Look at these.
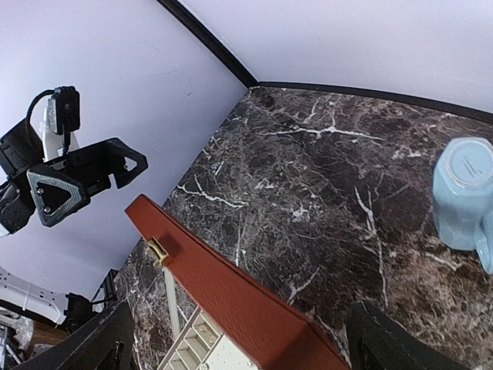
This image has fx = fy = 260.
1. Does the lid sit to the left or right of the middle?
right
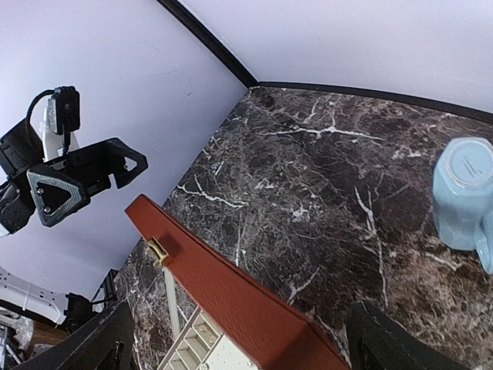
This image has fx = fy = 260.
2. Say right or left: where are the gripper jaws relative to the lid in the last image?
left
